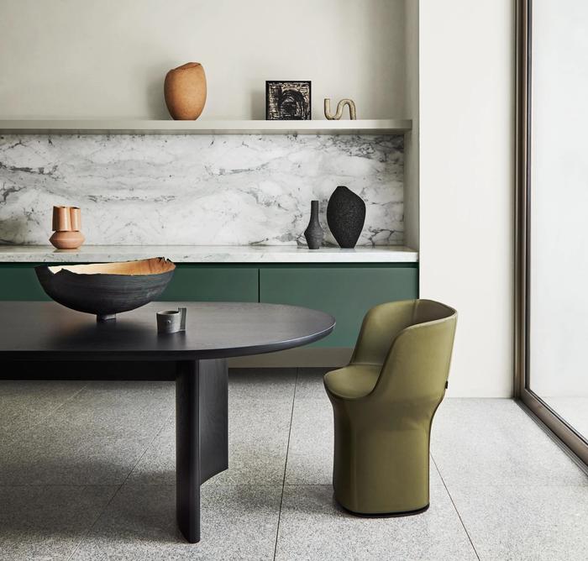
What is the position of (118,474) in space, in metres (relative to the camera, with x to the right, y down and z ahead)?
(-0.69, 0.77, 2.62)

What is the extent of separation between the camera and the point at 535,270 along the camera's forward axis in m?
3.55

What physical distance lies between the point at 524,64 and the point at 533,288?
3.99 ft

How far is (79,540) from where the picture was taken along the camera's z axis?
2.09 meters

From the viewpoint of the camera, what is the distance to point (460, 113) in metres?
3.75

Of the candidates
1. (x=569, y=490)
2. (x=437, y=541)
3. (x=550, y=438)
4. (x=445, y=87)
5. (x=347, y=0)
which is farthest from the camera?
(x=347, y=0)

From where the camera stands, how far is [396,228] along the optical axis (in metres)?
4.52

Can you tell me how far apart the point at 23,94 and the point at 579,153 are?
3.53 m

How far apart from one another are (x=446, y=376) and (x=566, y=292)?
1.13 m

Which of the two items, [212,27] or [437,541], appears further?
[212,27]

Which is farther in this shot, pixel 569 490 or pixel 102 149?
pixel 102 149

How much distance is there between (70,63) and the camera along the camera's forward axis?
4.48 meters

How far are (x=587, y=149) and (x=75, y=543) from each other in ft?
8.08

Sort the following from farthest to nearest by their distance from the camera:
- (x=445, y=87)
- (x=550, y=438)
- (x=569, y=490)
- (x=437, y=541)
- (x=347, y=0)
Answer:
(x=347, y=0), (x=445, y=87), (x=550, y=438), (x=569, y=490), (x=437, y=541)

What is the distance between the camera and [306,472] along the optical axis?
2.64 metres

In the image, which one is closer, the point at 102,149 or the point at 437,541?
the point at 437,541

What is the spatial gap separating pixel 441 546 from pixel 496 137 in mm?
2435

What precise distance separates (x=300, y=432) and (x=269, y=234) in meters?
1.76

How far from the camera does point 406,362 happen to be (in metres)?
2.11

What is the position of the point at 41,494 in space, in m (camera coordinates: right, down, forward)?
(-0.93, 0.78, 2.44)

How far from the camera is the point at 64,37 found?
14.6 ft

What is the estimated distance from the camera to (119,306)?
2156 mm

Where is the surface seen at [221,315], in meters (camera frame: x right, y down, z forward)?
(-0.26, 0.13, 2.39)
